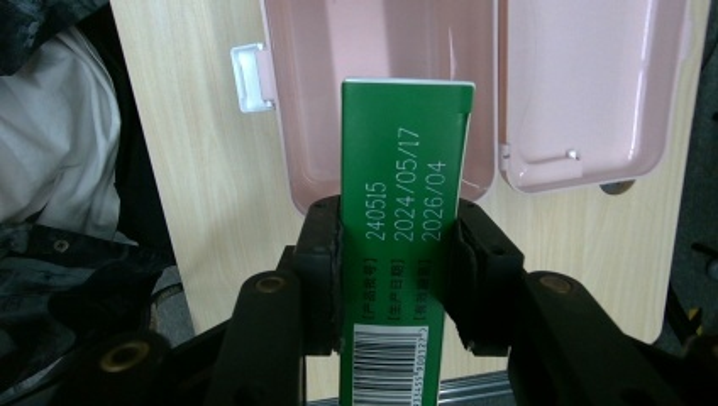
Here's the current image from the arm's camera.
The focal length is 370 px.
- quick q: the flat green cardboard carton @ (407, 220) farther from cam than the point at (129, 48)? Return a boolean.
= False
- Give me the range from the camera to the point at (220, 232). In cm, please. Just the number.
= 39.9
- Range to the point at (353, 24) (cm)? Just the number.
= 35.5
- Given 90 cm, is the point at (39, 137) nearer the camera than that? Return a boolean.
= True
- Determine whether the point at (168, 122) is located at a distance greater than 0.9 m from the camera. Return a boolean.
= False
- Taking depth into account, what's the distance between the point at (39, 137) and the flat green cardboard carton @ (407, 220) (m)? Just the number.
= 0.418
